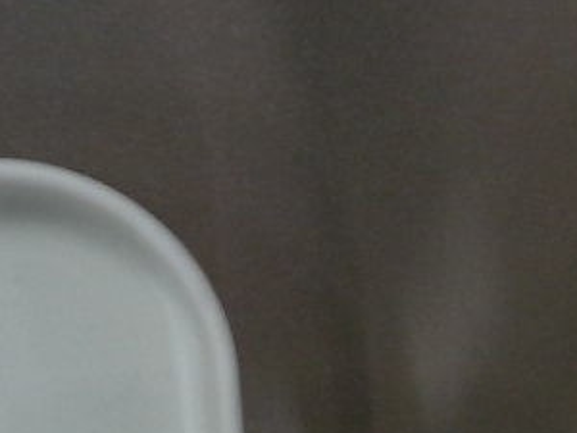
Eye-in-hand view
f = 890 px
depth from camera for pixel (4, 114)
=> 13.6 cm
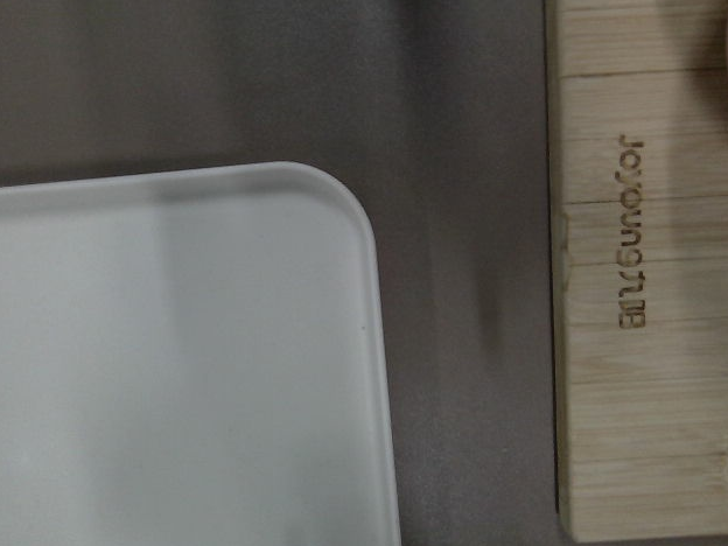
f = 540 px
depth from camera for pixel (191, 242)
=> 21.7 cm
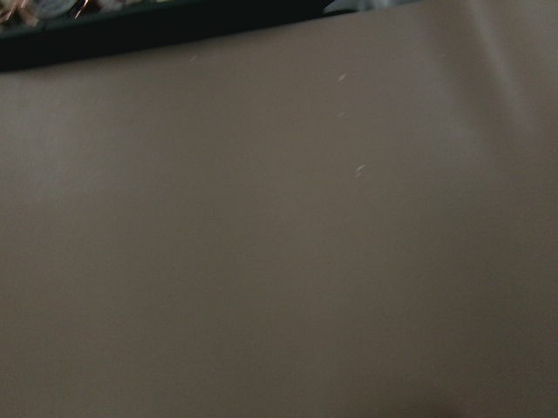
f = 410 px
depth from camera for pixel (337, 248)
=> 41.2 cm
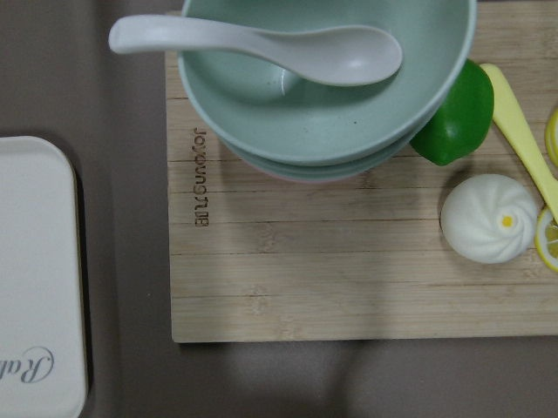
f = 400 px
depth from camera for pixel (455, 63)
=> 16.8 cm
